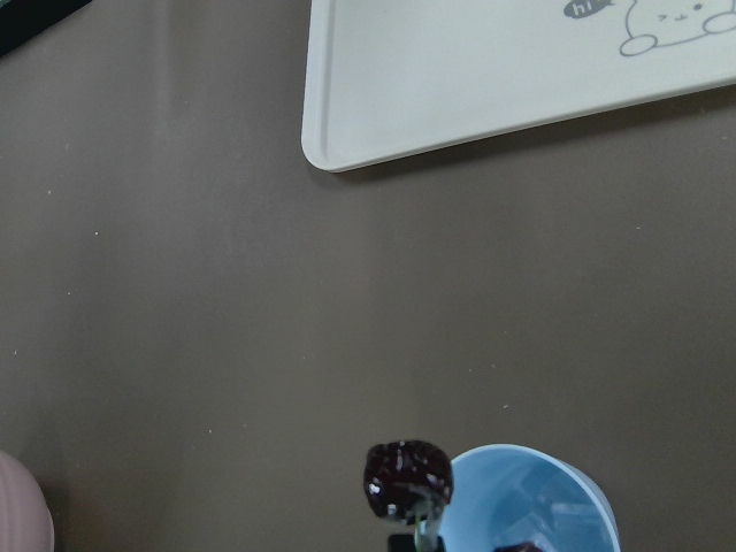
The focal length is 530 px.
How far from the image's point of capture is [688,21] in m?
0.29

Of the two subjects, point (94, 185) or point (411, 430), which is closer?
point (411, 430)

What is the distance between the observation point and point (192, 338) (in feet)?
1.38

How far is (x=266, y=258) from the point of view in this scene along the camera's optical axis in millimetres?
404

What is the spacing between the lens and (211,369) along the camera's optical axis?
0.40 meters

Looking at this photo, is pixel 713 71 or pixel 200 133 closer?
pixel 713 71

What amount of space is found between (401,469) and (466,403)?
158mm

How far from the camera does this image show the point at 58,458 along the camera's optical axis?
46.9cm

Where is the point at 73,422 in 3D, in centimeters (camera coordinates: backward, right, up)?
(-47.0, -26.3, -13.1)

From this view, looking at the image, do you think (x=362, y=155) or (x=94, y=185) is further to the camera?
(x=94, y=185)

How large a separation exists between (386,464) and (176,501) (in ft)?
0.99

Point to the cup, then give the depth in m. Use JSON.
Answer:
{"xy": [542, 506], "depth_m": 0.263}

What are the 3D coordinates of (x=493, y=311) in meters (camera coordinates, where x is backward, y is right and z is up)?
(-0.306, 0.072, -0.021)

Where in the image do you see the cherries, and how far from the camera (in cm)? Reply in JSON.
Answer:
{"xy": [406, 476], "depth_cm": 15.0}

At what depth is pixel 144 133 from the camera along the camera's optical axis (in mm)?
524

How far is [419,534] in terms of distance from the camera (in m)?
0.15

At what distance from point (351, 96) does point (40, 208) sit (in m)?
0.40

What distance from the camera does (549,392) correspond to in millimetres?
281

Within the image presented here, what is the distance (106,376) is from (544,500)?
37.5 cm
